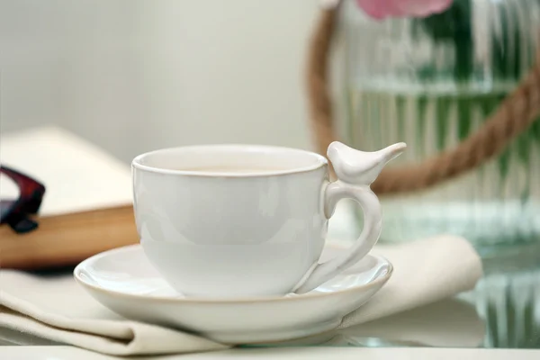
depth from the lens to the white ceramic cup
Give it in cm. about 57.0 centimeters
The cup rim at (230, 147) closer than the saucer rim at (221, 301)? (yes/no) no
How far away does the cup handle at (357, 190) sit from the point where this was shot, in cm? about 58.9 centimeters
